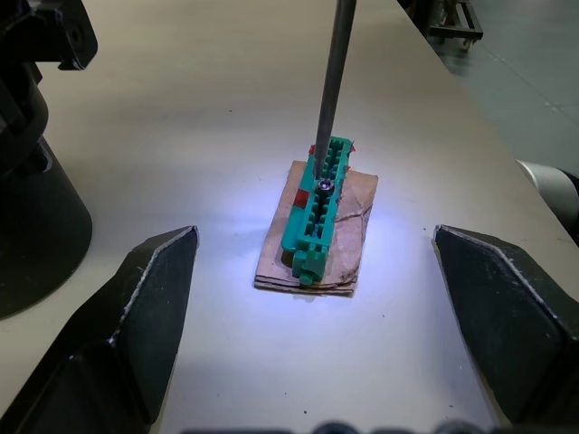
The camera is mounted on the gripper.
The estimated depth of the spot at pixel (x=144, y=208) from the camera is 11.8 cm.
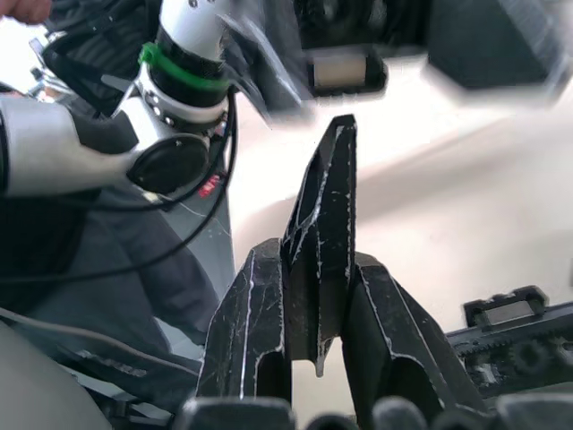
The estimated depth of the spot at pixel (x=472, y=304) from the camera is 16.8 cm.
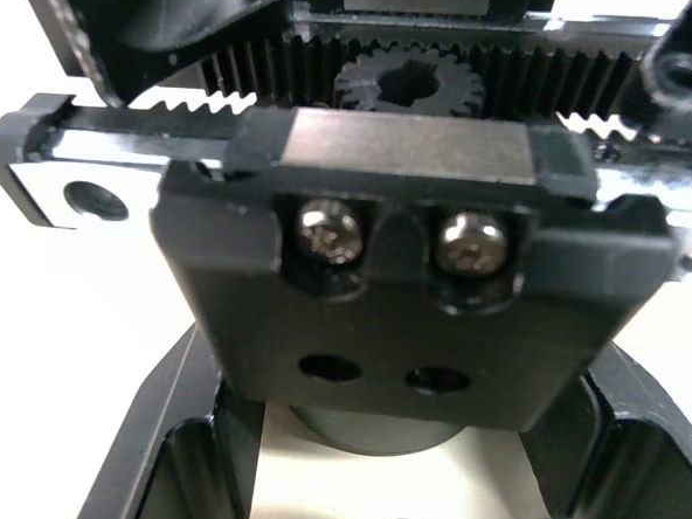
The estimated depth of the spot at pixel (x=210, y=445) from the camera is 6.0 cm.
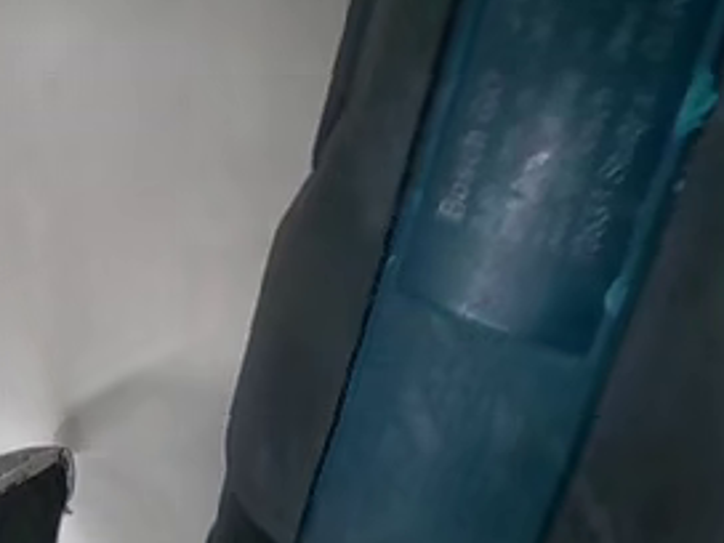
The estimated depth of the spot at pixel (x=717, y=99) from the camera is 6.4 cm.
